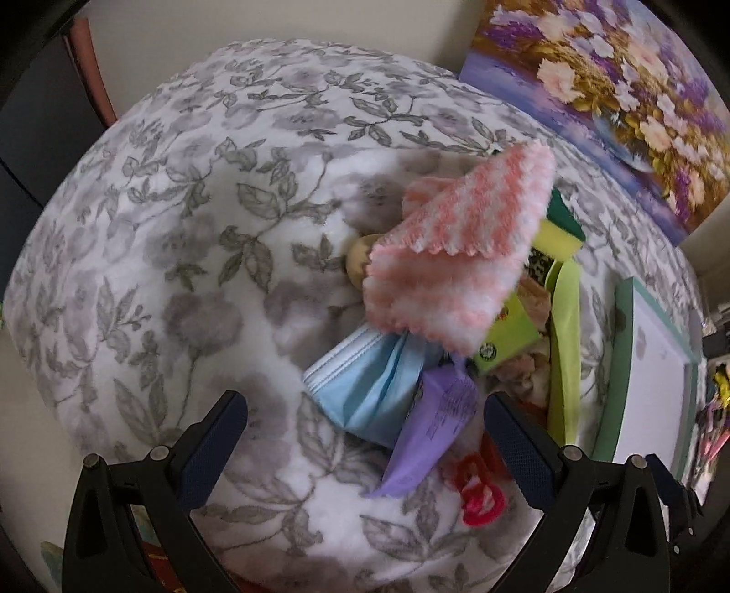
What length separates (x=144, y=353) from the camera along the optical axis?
162 millimetres

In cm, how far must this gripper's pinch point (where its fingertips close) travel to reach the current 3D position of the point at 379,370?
2.9

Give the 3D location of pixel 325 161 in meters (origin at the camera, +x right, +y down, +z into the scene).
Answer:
(-0.034, -0.133, 0.219)

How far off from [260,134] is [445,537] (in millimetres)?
394

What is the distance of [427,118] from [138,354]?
1.232 feet

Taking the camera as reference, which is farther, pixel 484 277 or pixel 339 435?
pixel 339 435

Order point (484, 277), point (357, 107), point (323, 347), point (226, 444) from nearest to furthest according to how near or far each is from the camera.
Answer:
point (226, 444), point (484, 277), point (323, 347), point (357, 107)

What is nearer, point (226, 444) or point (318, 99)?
point (226, 444)

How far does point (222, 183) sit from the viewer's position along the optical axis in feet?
0.69

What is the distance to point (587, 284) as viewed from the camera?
22.4cm

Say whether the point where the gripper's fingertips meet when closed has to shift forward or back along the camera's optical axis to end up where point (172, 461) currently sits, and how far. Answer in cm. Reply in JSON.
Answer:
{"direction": "back", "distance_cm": 7.2}

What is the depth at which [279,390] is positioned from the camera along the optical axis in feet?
0.55

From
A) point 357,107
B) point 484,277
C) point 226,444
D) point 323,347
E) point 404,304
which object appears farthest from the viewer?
point 357,107

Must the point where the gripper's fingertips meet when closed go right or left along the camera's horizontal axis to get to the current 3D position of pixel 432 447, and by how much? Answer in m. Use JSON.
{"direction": "right", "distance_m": 0.035}

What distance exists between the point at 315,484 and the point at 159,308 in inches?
6.70

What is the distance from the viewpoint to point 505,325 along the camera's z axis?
0.512 ft

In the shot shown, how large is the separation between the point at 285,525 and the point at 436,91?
0.51 metres

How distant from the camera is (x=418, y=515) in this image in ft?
0.50

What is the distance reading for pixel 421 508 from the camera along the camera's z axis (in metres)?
0.15

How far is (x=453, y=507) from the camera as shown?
0.15 m

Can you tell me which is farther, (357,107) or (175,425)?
(357,107)

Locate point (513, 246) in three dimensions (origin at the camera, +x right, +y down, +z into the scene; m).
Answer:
(0.073, -0.033, 0.120)

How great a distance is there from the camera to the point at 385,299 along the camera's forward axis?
0.516ft

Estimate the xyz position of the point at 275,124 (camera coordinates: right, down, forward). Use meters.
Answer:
(-0.095, -0.203, 0.241)

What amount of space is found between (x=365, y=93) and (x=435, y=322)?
0.32 metres

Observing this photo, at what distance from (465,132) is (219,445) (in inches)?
14.37

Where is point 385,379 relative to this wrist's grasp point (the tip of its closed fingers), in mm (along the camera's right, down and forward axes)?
(12, 2, 22)
